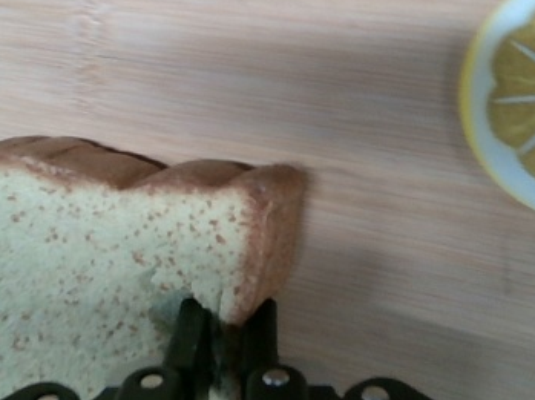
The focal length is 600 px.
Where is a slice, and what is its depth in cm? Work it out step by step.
Position in the image: (48, 253)
Endpoints: (84, 141), (116, 370)
Size in pixels = √((116 − 84)² + (370 − 141)²) = 231 px
Real size ≈ 6.6 cm
Depth = focal length × real size ÷ size in pixels = 600 × 6.6 ÷ 231 = 17.1 cm
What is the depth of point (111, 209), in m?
0.16
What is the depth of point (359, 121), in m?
0.15
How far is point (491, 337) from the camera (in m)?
0.15
